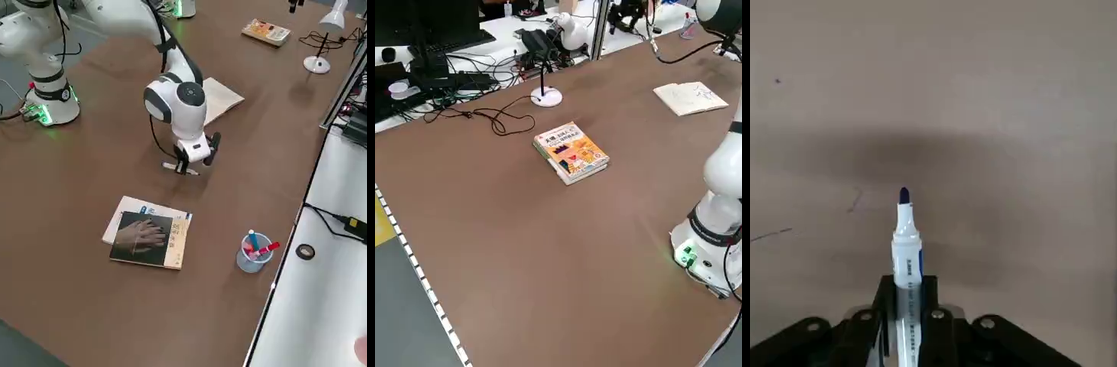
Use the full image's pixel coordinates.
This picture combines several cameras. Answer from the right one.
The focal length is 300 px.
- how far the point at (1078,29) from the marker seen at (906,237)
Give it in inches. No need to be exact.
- approx. 6 inches
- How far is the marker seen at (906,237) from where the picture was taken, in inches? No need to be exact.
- approx. 5 inches
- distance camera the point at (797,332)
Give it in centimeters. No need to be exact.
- approx. 10 centimeters
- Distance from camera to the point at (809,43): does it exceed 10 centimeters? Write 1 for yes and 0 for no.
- 1
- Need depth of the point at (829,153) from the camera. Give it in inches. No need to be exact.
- approx. 8 inches
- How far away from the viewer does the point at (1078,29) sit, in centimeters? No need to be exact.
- approx. 18 centimeters
